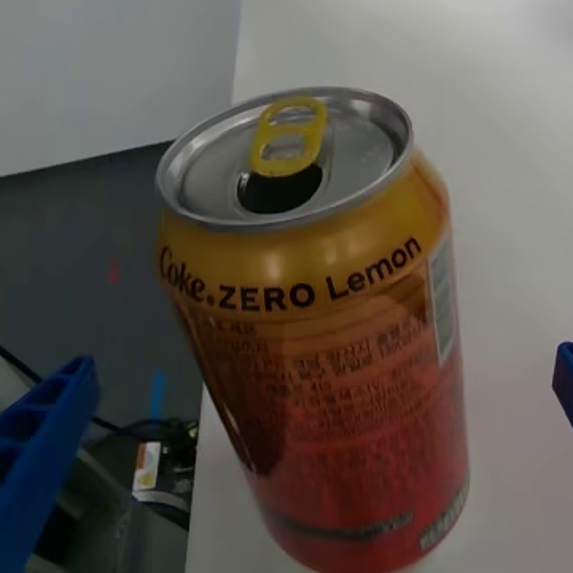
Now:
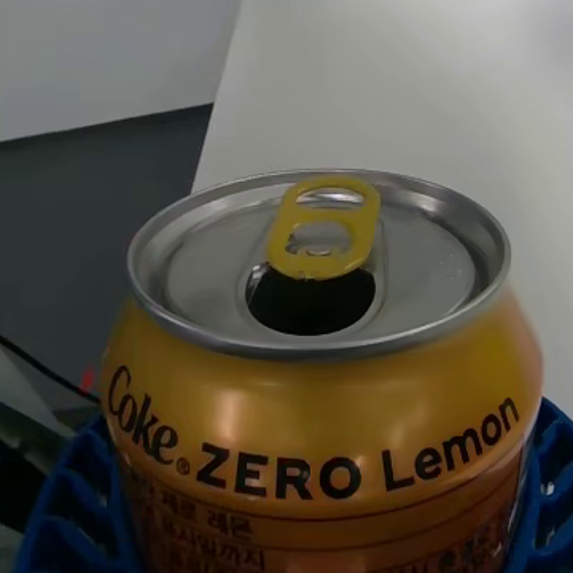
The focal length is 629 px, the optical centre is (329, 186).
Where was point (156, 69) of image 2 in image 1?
[130, 104]
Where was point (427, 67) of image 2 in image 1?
[439, 54]
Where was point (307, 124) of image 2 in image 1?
hidden
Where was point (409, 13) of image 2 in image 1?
[411, 11]
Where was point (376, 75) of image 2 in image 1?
[390, 63]
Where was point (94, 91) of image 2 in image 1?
[67, 129]
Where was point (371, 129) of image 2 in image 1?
hidden
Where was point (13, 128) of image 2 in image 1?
out of view
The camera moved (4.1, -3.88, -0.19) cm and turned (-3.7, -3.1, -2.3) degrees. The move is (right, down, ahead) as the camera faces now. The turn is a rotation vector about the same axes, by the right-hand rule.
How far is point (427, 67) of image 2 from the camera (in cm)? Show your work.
In image 1: (439, 54)
Lens distortion: small
With the camera's turn undone = (439, 54) rotated by (3.7, 3.1, 2.3) degrees = (483, 15)
Parallax in x = 483 - 427 = 56 px
Pixels from centre = 483 - 329 = 154 px
Depth = (focal length * move right - pixels from centre * move ahead) / parallax = (629 * 4.1 - 154 * (-0.19)) / 56 = (2578.9 - (-29.26)) / 56 = 2608.16 / 56 = 46.6 cm
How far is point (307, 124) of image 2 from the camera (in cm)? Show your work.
In image 1: hidden, so can't triangulate
Estimated depth ≈ 42.4 cm
